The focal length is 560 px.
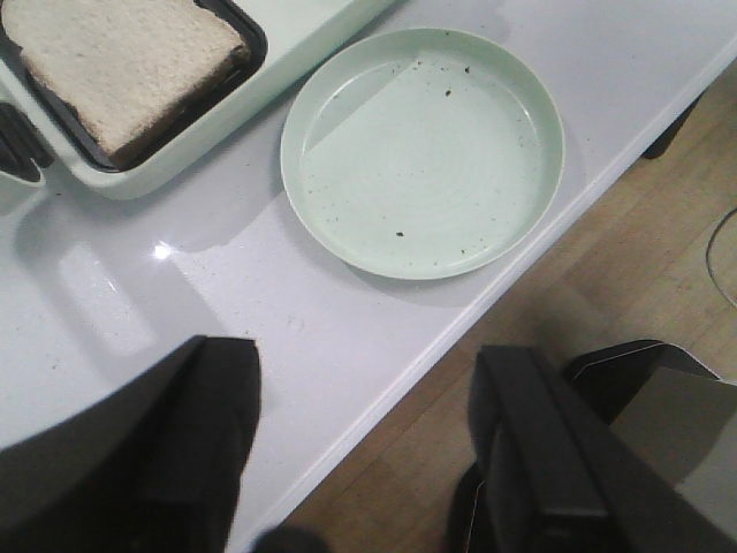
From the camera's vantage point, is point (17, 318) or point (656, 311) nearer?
point (17, 318)

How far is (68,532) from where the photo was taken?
0.208ft

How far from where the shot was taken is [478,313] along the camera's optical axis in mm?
356

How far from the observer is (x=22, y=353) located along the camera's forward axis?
37.2cm

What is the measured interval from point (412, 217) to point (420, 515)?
0.824 meters

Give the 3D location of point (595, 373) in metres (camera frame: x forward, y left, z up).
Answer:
(0.981, -0.391, -0.212)

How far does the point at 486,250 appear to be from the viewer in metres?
0.358

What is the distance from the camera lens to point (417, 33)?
0.400 metres

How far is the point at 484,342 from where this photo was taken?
1.113 metres

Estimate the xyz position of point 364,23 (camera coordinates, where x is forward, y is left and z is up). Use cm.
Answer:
(39.8, 0.4, 15.9)

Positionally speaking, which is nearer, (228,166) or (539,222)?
(539,222)

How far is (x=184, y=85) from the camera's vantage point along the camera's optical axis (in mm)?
326

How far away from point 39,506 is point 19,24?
1.200ft

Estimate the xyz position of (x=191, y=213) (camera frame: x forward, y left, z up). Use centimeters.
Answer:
(39.3, 12.3, 2.6)

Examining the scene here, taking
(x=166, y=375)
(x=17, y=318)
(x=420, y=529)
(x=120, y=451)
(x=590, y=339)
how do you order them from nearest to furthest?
(x=120, y=451)
(x=166, y=375)
(x=17, y=318)
(x=420, y=529)
(x=590, y=339)

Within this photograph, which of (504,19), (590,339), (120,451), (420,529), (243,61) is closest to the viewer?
(120,451)

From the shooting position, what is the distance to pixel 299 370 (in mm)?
352

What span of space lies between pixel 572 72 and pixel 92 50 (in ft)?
1.029

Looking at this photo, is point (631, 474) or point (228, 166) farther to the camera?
point (228, 166)

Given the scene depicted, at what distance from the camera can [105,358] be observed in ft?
1.200

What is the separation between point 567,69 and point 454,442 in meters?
0.817

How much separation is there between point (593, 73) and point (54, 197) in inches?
15.42

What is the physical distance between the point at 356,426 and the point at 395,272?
96mm
